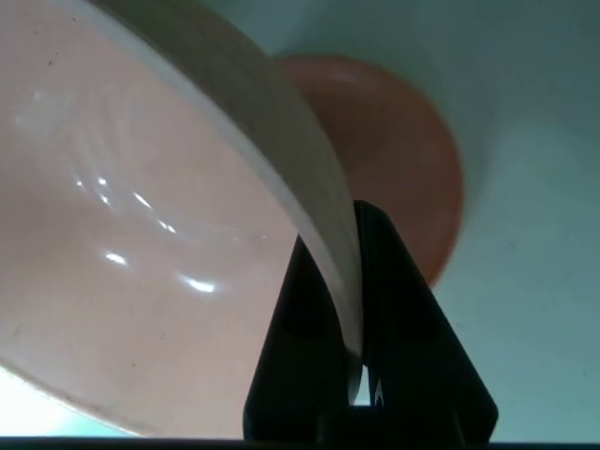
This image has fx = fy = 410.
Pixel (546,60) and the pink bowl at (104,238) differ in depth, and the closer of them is the pink bowl at (104,238).
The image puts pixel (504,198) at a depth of 214mm.
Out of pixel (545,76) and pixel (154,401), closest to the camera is pixel (154,401).
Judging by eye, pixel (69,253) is 166mm from the camera.
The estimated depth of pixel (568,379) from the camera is 178mm.
